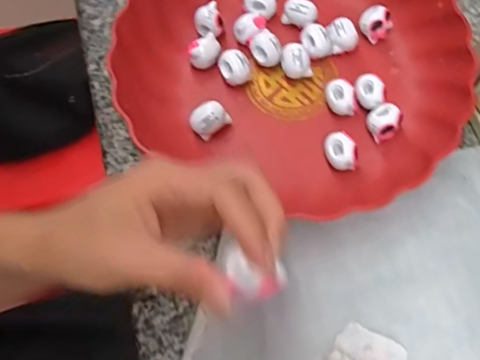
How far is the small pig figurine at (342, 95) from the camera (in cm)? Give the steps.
Edges: (340, 78), (340, 116)
True size ≈ 2.7 cm
Size in the image = 116 - 78 = 38 px
Focal length ≈ 500 px
Depth = focal length * true size / size in the image = 500 * 2.7 / 38 = 35.5 cm
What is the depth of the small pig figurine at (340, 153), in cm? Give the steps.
Edges: (340, 131), (340, 171)
True size ≈ 2.8 cm
Size in the image = 171 - 131 = 40 px
Depth = focal length * true size / size in the image = 500 * 2.8 / 40 = 35.0 cm
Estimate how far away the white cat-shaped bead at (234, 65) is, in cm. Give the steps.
Edges: (234, 48), (234, 86)
True size ≈ 2.8 cm
Size in the image = 86 - 48 = 38 px
Depth = focal length * true size / size in the image = 500 * 2.8 / 38 = 36.8 cm
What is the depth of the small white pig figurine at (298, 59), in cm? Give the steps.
Edges: (296, 42), (296, 79)
True size ≈ 2.8 cm
Size in the image = 79 - 42 = 37 px
Depth = focal length * true size / size in the image = 500 * 2.8 / 37 = 37.8 cm
